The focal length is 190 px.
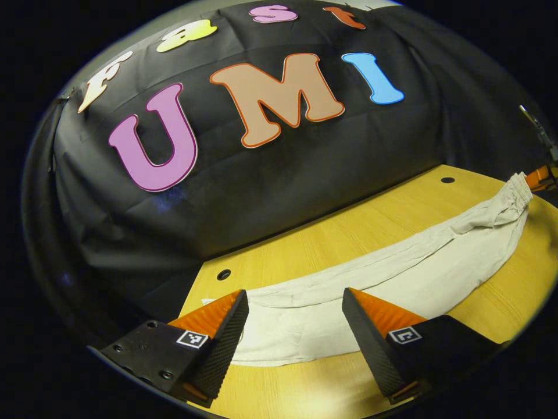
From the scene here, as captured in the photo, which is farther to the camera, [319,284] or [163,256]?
[163,256]

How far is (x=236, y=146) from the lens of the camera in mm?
466

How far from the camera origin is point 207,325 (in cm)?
8.5

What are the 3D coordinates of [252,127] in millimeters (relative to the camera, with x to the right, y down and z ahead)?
(-74, -247, 450)

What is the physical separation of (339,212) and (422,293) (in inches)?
16.69

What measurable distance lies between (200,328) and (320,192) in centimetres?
54.0

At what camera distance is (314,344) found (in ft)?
0.699

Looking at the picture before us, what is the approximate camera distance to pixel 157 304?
1.845 feet

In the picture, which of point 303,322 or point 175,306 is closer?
point 303,322

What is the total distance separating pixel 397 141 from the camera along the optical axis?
20.39 inches

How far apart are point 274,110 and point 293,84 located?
109 mm

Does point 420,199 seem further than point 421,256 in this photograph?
Yes

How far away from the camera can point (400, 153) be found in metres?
0.537

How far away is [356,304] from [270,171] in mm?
462

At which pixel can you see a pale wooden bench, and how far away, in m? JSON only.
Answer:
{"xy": [306, 249], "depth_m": 0.490}

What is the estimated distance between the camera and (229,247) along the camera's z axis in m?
0.609

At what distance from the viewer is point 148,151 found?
404mm

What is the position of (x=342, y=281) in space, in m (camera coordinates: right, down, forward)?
(0.120, 0.160, 0.322)

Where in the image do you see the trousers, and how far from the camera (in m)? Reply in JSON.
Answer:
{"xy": [387, 273], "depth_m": 0.281}
